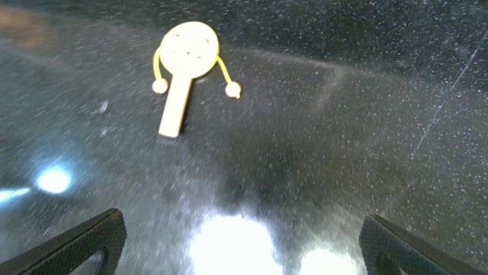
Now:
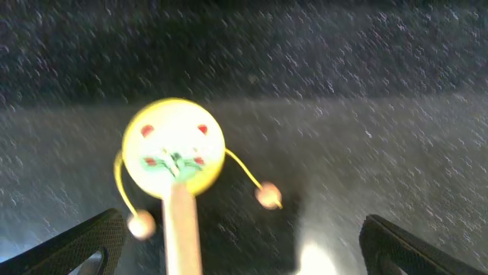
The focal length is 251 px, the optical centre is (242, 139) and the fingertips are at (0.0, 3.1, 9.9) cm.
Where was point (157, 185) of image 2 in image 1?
[174, 66]
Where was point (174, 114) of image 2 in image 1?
[193, 29]
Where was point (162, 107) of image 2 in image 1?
[188, 23]
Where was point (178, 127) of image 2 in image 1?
[194, 37]
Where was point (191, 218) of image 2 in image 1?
[186, 89]
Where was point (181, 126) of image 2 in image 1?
[196, 37]
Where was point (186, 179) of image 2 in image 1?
[190, 67]
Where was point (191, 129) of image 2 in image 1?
[200, 39]
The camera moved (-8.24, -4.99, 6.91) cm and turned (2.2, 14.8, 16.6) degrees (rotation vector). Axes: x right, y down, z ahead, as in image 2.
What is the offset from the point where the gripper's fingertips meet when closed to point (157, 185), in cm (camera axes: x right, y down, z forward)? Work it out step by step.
In image 1: (174, 66)
Lens distortion: small
Without the rotation = (174, 66) rotated by (-2.2, -14.8, -16.6) degrees = (79, 103)
Shift in y = 103 - 185 = -82 px
Pixels from centre = 103 - 139 = -36 px
Depth = (focal length * move down - pixels from centre * move ahead) / shift = (251 * (-4.99) - (-36) * 6.91) / (-82) = (-1252.49 - (-248.76)) / (-82) = -1003.73 / (-82) = 12.2 cm
Right of the camera = (x - centre x) * depth / focal length = (157 - 242) * 12.2 / 251 = -4.1 cm
Down from the camera = (y - centre y) * depth / focal length = (185 - 139) * 12.2 / 251 = 2.2 cm
Offset = (right, down, depth) - fingertips = (-4.1, 2.2, 12.2) - (0.0, 3.1, 9.9) = (-4.1, -0.9, 2.3) cm
Between the fingers? no
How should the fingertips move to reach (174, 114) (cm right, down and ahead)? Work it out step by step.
In image 1: (193, 29)
Lens distortion: small
Without the rotation = (193, 29) rotated by (-2.2, -14.8, -16.6) degrees = (91, 59)
Shift in x = 91 - 174 = -83 px
Pixels from centre = 91 - 242 = -151 px
Depth = (focal length * move right - pixels from centre * move ahead) / shift = (251 * (-8.24) - (-151) * 6.91) / (-83) = (-2068.24 - (-1043.41)) / (-83) = -1024.83 / (-83) = 12.3 cm
Right of the camera = (x - centre x) * depth / focal length = (174 - 242) * 12.3 / 251 = -3.3 cm
Down from the camera = (y - centre y) * depth / focal length = (114 - 139) * 12.3 / 251 = -1.2 cm
Offset = (right, down, depth) - fingertips = (-3.3, -1.2, 12.3) - (0.0, 3.1, 9.9) = (-3.3, -4.3, 2.4) cm
Between the fingers? no
